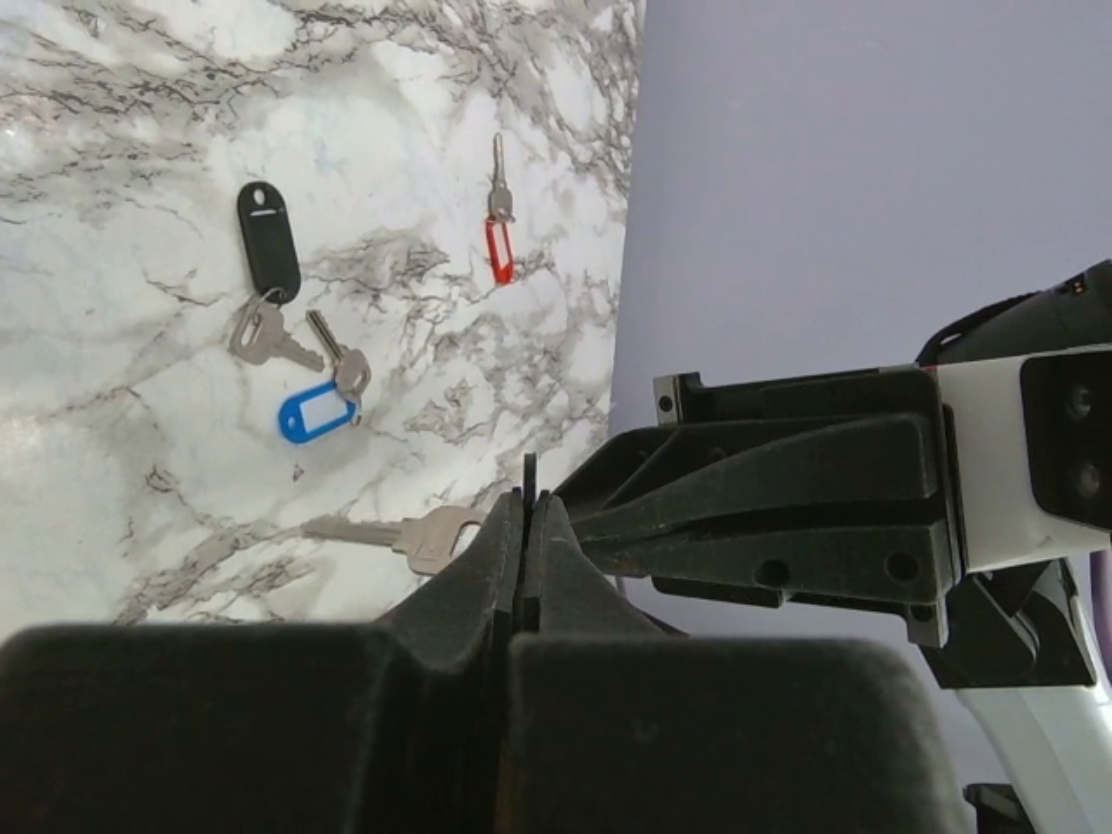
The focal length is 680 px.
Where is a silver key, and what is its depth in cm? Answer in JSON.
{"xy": [353, 372], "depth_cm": 33.6}
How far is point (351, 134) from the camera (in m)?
0.31
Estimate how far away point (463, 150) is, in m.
0.39
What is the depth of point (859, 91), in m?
0.59
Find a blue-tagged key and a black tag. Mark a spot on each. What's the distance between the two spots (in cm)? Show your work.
Blue-tagged key: at (315, 412), depth ~ 31.6 cm
Black tag: at (264, 221), depth ~ 27.1 cm
Offset in the image plane ~ 7.6 cm
Depth offset = 31.6 - 27.1 = 4.5 cm
Straight-line distance = sqrt(offset in the image plane**2 + depth offset**2) = sqrt(7.6**2 + 4.5**2) = 8.8 cm
